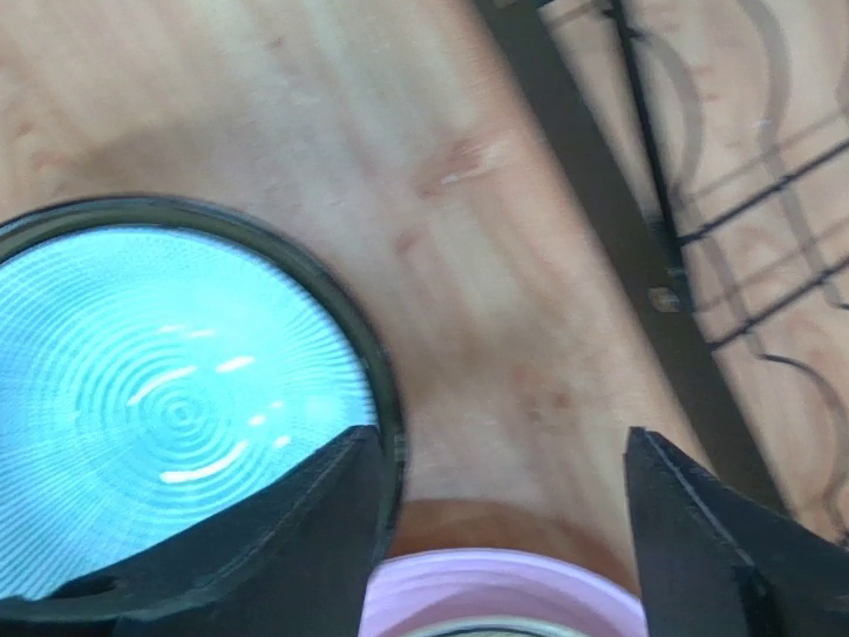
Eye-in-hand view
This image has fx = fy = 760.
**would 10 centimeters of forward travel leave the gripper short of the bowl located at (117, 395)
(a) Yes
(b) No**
b

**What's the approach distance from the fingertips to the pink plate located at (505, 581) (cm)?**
2.2 centimeters

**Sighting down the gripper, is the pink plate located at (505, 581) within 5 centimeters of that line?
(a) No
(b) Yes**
a

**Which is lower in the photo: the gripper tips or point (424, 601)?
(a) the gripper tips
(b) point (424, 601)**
b

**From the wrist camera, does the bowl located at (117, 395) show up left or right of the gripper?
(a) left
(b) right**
a

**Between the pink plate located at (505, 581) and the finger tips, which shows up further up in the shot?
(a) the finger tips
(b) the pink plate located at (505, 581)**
a

